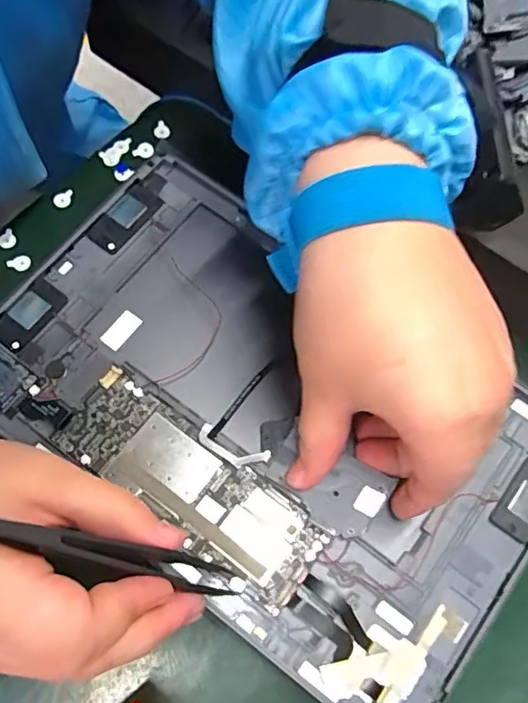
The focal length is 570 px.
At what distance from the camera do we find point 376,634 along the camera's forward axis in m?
0.226

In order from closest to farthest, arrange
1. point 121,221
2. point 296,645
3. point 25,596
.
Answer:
point 25,596 < point 296,645 < point 121,221

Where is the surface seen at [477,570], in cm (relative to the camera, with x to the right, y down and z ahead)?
(9.0, 9.4, 24.2)

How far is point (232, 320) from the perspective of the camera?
11.23 inches

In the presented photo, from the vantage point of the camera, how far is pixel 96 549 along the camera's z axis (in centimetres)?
17.1

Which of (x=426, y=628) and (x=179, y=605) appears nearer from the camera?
(x=179, y=605)

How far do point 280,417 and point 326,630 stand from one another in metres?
0.093

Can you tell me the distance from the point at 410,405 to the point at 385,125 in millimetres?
93

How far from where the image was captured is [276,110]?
21.4cm

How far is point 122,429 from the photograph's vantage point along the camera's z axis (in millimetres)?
249

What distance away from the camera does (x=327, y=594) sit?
228 mm

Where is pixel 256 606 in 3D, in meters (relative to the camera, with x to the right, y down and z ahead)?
(-0.003, 0.106, 0.224)

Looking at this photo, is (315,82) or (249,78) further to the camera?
(249,78)

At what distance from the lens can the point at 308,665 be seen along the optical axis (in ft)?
0.713

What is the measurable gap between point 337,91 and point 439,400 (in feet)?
0.357

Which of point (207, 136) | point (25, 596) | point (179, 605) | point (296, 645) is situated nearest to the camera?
point (25, 596)

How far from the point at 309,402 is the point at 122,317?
10.9cm

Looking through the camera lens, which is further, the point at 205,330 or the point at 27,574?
the point at 205,330

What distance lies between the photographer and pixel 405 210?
204mm

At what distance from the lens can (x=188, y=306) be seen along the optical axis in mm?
283

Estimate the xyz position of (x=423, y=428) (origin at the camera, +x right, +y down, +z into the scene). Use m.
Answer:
(0.052, 0.026, 0.192)

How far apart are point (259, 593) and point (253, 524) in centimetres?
2.9

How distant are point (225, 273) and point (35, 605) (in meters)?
0.188
